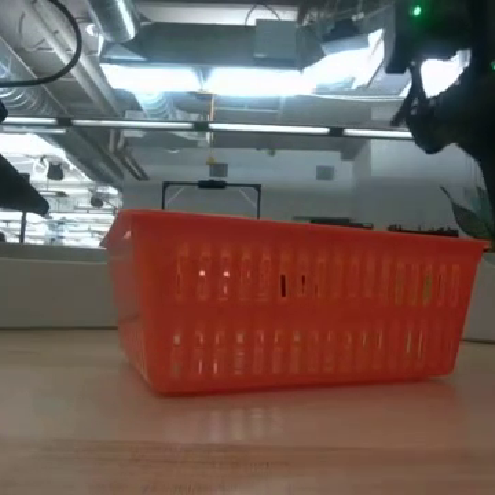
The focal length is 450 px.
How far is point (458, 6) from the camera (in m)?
0.384
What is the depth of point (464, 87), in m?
0.334
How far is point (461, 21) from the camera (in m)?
0.384
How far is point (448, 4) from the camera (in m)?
0.385
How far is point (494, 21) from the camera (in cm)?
38.6
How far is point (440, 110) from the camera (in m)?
0.345
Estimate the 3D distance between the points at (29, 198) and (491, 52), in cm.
42.1
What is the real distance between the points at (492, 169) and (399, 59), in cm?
13.3
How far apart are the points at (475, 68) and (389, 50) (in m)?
0.076
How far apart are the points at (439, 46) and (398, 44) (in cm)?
3.6
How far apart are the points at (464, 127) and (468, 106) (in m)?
0.103
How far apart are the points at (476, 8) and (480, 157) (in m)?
0.142
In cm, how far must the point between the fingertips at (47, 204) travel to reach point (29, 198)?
1.6
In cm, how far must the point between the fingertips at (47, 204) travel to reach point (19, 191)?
2.5
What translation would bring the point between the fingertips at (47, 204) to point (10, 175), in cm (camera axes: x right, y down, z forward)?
-2.4, -2.3, -1.7
